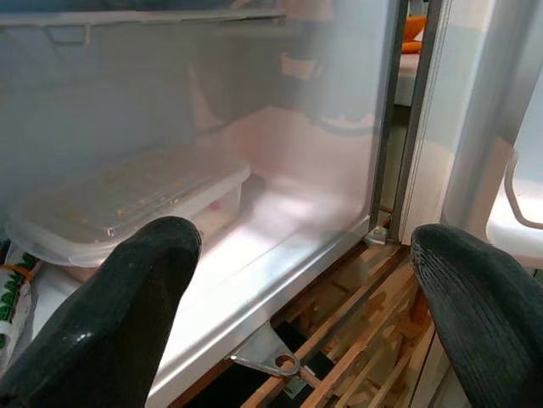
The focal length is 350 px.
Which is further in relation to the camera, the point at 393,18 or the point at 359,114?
the point at 359,114

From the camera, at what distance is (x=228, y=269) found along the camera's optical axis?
294 mm

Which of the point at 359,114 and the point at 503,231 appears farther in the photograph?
the point at 359,114

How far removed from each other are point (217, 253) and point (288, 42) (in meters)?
0.221

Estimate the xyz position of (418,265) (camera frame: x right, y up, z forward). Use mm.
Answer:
(41, -17, 96)

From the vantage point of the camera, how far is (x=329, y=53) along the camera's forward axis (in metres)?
0.324

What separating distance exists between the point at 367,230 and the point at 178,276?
315 millimetres

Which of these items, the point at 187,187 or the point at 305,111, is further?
the point at 305,111

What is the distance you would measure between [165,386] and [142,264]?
0.181 meters

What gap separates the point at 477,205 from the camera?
0.282 m

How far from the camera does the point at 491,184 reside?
0.266 metres

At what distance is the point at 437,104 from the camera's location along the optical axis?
11.11 inches

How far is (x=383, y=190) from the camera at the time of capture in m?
0.355

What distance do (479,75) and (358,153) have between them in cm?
12.6

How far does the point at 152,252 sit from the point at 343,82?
298 mm

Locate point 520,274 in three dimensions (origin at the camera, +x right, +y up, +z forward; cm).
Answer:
(4.8, -1.4, 6.6)

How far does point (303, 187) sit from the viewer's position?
0.402 metres

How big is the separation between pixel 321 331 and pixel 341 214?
0.127m

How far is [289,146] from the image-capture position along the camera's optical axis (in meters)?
0.404

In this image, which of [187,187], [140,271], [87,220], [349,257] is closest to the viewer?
[140,271]

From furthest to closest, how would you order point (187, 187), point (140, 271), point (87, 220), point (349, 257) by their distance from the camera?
point (349, 257) > point (187, 187) > point (87, 220) > point (140, 271)

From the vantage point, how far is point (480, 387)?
0.225 ft

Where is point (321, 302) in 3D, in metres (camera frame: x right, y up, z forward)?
(0.046, -0.093, 0.325)
